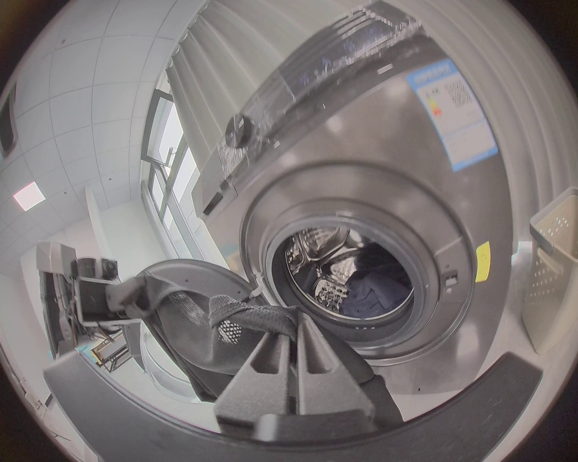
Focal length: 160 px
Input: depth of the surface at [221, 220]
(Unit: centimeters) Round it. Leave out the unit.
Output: 36
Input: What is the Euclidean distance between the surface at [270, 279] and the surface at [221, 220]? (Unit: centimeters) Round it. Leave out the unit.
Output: 19
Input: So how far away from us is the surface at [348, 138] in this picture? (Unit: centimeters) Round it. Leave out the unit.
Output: 16
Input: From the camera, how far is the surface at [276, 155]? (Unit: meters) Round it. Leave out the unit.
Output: 0.21
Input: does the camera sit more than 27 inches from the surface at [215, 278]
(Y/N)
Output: N.
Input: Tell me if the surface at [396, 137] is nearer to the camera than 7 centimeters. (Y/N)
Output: N.
